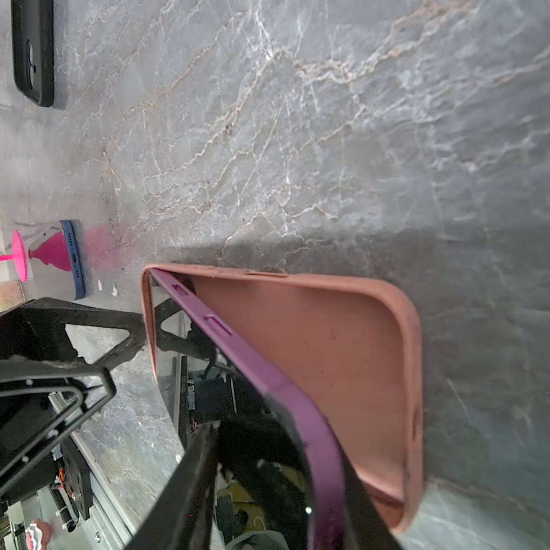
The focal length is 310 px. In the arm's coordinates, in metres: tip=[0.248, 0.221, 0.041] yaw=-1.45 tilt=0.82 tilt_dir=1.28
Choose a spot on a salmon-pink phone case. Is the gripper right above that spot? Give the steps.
Salmon-pink phone case: pixel (338, 331)
Where the gripper would land: (259, 441)
Error right in the image ~ 0.009 m
Error up in the image ~ 0.028 m
Image right, in the arm's axes = (cos(yaw), sin(yaw)) = (cos(-1.45), sin(-1.45)) = (0.121, -0.993)
Image up, in the arm's axes = (-sin(yaw), cos(yaw)) = (0.993, 0.121)
Move = error right * image right + error up * image up = 0.009 * (0.121, -0.993) + 0.028 * (0.993, 0.121) = (0.029, -0.006) m
New position = tip + move = (0.248, 0.221) + (0.029, -0.006) = (0.277, 0.215) m
Length of the move = sqrt(0.029**2 + (-0.006)**2) = 0.030 m
Lined up (within 0.02 m)? 0.030 >= 0.02, so no
